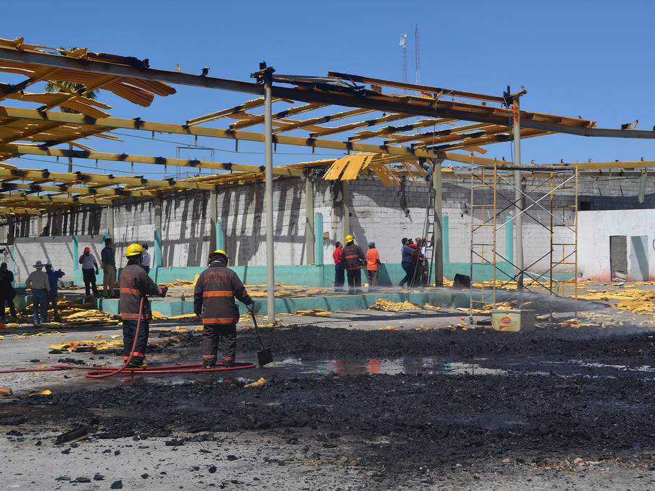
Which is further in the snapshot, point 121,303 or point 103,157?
point 103,157

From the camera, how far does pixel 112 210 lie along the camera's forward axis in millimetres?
37820

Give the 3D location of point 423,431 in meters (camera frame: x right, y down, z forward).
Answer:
(0.82, 1.58, 6.15)

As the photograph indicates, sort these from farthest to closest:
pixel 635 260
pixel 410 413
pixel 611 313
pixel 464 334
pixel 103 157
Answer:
1. pixel 635 260
2. pixel 103 157
3. pixel 611 313
4. pixel 464 334
5. pixel 410 413

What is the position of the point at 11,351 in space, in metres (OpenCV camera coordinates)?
(-5.37, 1.80, 12.21)

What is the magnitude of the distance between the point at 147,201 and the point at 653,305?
81.1ft

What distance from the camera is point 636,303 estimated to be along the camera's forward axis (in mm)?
19080

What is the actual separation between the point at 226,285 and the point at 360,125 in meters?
10.1

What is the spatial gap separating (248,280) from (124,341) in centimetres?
1674

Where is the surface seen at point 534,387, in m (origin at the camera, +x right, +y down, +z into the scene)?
(2.31, 1.58, 8.09)

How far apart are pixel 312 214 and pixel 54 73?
13.8 metres

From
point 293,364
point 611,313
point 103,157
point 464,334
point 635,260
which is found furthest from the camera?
point 635,260

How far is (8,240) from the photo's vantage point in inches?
1874

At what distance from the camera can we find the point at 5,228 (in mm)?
52283

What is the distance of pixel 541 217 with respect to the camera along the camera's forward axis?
31362 millimetres

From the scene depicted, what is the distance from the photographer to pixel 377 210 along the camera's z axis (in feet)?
87.2

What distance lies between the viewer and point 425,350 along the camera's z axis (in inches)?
465

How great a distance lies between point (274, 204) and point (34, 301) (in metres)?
13.7

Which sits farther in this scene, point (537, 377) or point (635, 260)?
point (635, 260)

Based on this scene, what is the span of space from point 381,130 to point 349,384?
12.8 m

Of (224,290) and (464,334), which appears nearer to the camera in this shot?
(224,290)

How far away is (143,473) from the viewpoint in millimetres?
5112

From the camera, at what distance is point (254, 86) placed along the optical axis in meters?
15.4
